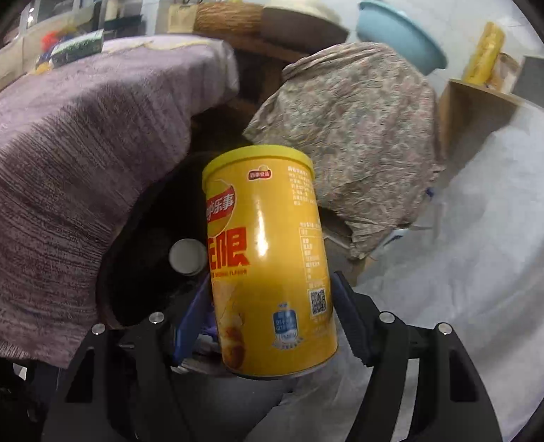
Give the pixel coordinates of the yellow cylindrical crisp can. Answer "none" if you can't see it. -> x=268, y=259
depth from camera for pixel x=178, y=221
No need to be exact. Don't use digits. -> Thirty-three centimetres.
